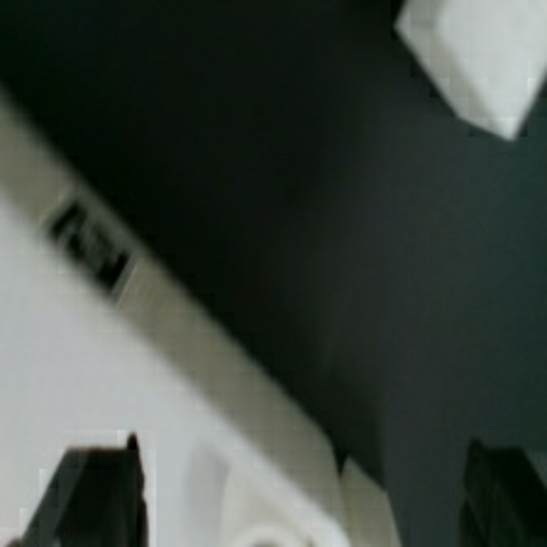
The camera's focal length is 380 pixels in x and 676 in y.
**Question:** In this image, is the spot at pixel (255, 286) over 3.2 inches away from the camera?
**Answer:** Yes

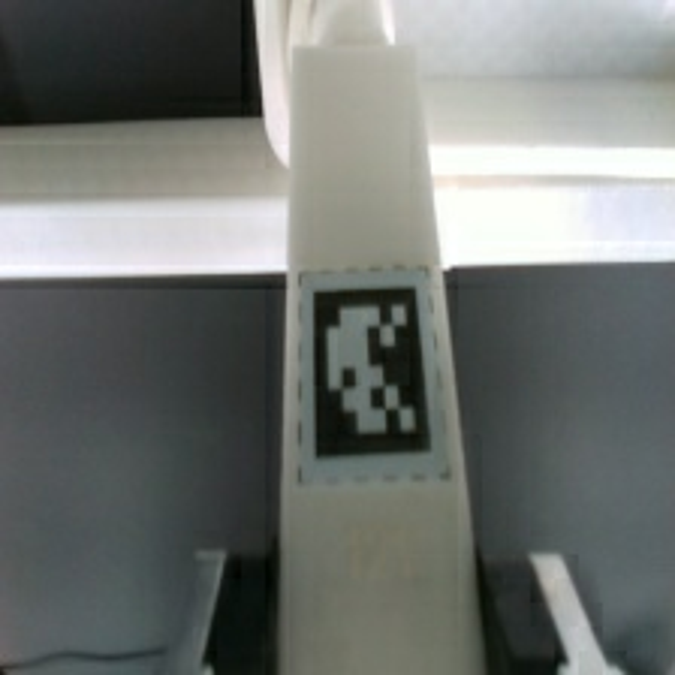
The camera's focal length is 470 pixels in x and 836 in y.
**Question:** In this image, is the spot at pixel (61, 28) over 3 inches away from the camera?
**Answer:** Yes

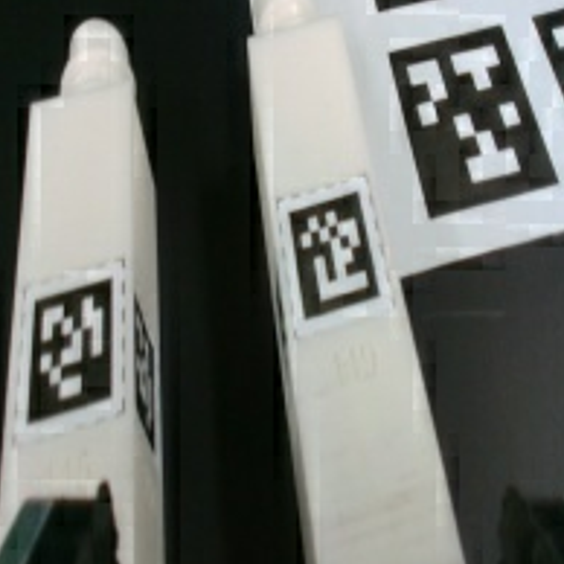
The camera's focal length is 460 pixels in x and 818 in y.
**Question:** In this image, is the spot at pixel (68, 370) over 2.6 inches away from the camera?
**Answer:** Yes

